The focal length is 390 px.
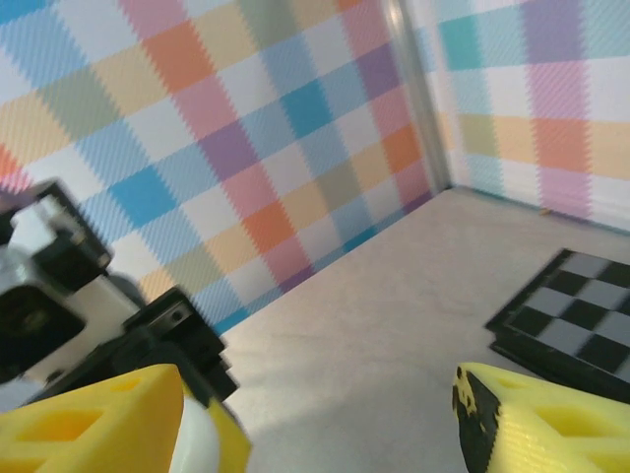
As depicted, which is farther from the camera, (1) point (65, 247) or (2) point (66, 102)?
(2) point (66, 102)

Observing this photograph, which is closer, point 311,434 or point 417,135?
point 311,434

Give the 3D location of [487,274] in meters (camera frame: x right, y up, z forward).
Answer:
(0.285, -0.059, 0.619)

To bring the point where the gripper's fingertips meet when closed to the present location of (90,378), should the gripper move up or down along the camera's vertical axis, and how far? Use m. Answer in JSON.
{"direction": "down", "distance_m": 0.028}

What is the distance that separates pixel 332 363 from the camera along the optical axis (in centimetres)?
59.4

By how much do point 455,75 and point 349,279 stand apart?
0.443 m

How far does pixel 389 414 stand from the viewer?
0.487 m

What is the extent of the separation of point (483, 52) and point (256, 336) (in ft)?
2.105

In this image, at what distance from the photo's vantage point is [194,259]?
76.4 centimetres

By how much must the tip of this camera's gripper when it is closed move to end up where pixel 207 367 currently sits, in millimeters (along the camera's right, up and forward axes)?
(-58, -36, 118)

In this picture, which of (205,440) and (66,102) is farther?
(66,102)

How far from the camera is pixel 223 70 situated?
678 mm

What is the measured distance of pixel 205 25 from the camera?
2.113 ft

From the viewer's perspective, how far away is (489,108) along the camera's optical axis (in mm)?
709

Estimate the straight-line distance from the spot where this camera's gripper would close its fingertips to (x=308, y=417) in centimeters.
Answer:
48.5

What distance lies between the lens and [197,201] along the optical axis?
0.731 meters

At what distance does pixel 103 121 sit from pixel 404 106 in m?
0.592

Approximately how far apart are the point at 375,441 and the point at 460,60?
0.655m

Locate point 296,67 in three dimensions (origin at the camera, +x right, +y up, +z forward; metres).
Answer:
(-0.026, 0.321, 0.726)

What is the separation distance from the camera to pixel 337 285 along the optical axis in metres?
0.749

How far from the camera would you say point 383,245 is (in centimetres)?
80.2

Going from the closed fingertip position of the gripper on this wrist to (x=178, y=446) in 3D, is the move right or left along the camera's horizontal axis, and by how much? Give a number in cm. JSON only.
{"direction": "left", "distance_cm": 4.1}

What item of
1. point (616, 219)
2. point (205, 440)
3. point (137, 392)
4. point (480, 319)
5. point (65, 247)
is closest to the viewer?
point (137, 392)

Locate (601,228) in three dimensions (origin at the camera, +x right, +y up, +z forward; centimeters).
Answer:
(46.4, 1.6, 61.0)

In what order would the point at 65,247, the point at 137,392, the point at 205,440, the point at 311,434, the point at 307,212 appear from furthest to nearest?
the point at 307,212 → the point at 311,434 → the point at 65,247 → the point at 205,440 → the point at 137,392

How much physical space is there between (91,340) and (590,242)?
0.676 m

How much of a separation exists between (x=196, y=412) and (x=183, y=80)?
0.650 meters
